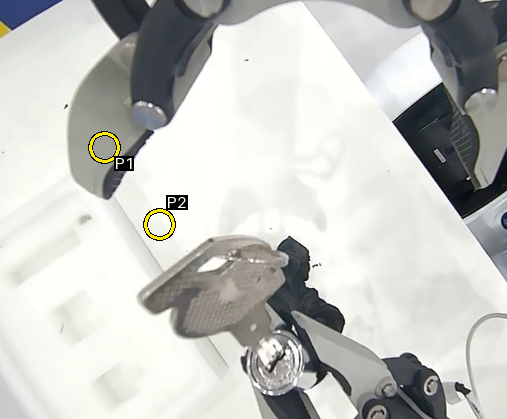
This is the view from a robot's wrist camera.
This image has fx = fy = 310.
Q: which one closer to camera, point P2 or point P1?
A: Point P1.
